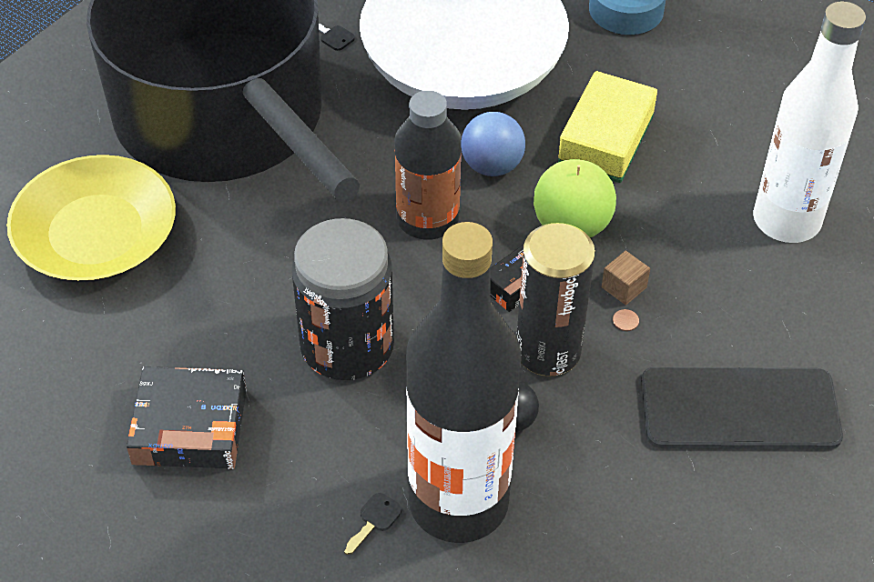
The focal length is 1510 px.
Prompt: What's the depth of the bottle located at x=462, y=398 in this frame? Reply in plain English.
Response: Looking through the camera, the bottle located at x=462, y=398 is about 0.97 m away.

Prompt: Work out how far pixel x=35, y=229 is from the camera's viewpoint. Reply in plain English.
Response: The estimated depth of pixel x=35, y=229 from the camera is 1.29 m.

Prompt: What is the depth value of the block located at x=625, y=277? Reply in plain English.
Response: The block located at x=625, y=277 is at a depth of 1.24 m.

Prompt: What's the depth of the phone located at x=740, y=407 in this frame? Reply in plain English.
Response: The estimated depth of the phone located at x=740, y=407 from the camera is 1.18 m.

